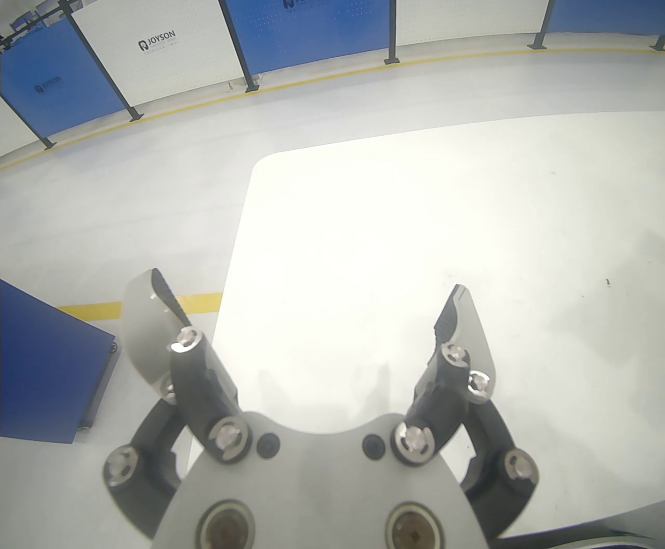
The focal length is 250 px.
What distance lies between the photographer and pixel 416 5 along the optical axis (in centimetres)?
206.2

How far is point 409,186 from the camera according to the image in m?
0.412

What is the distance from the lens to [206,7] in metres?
2.135

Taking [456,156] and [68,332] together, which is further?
[68,332]

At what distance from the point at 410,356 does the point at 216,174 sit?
6.472ft

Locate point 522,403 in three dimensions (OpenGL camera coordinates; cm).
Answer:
(18.6, -12.0, -22.1)

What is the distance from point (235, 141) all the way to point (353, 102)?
41.21 inches

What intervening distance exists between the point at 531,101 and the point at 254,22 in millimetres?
2516

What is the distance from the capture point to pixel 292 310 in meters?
0.315

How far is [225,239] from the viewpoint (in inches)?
56.80

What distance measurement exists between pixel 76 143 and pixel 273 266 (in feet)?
13.601

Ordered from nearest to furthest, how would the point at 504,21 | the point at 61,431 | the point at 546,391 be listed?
the point at 546,391 → the point at 61,431 → the point at 504,21

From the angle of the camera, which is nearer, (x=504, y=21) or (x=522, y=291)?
(x=522, y=291)

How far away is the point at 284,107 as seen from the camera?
2.248m

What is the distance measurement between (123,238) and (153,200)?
358 millimetres

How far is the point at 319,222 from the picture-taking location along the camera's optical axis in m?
0.395

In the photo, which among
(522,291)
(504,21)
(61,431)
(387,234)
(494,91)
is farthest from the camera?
(504,21)

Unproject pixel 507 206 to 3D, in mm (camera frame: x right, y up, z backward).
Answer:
(270, 99, -355)

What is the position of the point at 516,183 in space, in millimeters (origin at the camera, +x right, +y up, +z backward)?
(305, 144, -380)

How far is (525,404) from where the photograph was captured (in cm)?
21.9

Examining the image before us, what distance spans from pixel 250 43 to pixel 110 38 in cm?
148.7

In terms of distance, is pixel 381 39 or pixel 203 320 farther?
pixel 381 39

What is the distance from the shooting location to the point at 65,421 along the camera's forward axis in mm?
882
